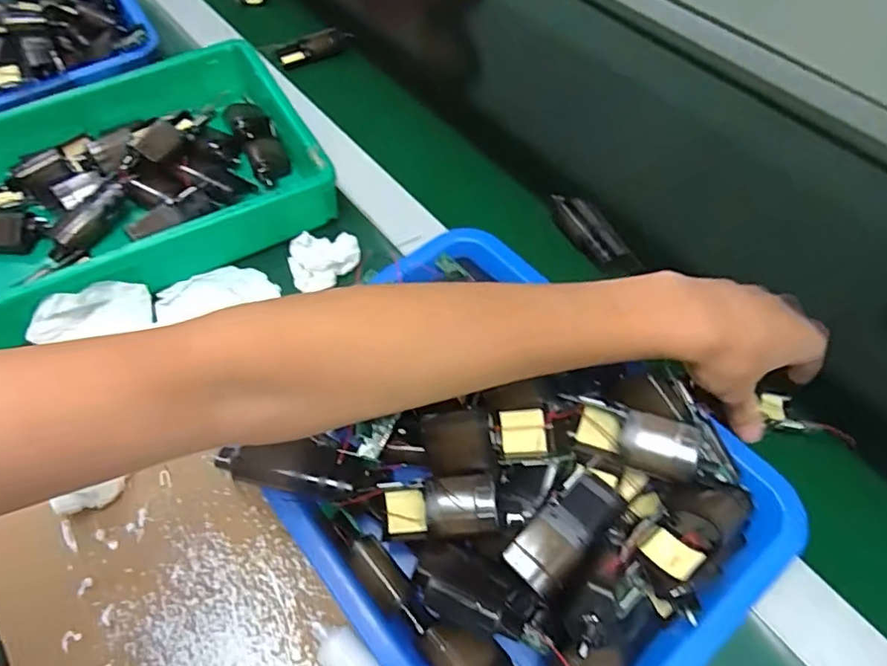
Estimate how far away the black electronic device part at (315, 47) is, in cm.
65.3
